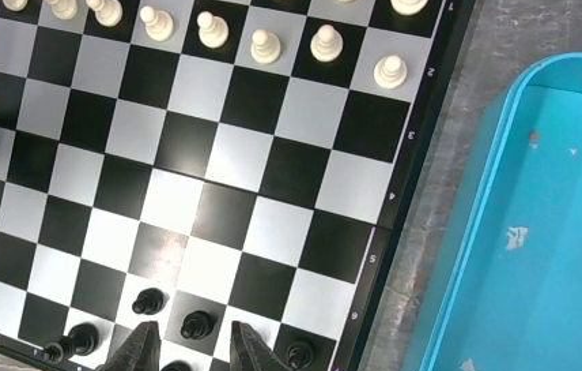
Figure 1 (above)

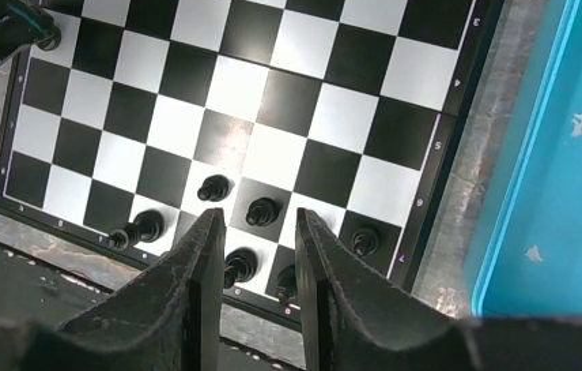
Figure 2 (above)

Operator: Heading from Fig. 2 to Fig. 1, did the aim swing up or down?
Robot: up
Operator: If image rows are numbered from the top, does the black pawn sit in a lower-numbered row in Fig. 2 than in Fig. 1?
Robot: yes
